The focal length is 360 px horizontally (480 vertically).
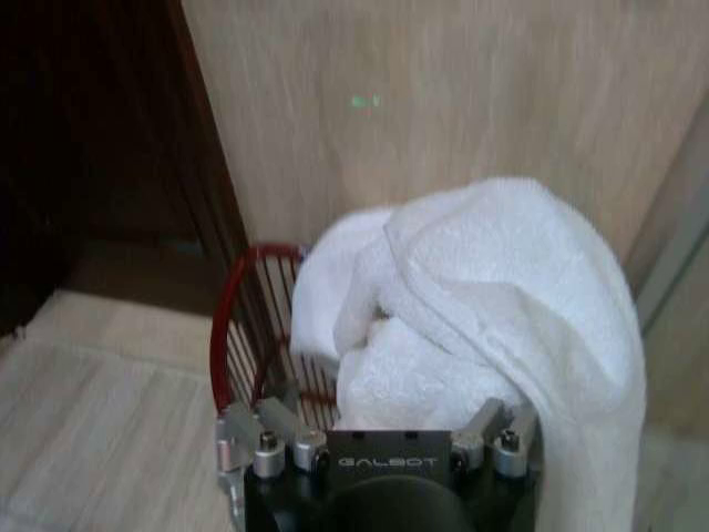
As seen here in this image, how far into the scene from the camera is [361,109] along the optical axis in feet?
1.168

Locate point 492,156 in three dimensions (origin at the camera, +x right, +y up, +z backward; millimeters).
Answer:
(129, 83, -348)

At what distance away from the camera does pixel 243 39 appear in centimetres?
35.0

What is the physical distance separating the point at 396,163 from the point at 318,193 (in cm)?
10.0

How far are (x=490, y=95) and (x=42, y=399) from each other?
1.075 m

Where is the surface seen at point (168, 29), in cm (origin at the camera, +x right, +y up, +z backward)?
(-19.4, 18.5, -36.5)

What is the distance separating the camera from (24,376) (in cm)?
88.9

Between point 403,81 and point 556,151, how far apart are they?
148 mm

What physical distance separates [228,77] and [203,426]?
61.1cm

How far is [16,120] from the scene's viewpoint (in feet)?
2.176

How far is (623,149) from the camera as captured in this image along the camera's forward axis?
1.030 feet

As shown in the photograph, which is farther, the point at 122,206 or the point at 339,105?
the point at 122,206

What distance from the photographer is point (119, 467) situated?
0.745 metres

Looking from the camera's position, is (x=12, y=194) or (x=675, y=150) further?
(x=12, y=194)

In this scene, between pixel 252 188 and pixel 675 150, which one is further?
pixel 252 188

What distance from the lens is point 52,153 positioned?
2.270 feet

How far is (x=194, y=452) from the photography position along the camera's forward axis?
752 mm

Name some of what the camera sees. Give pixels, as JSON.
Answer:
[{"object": "towel", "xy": [479, 311]}]
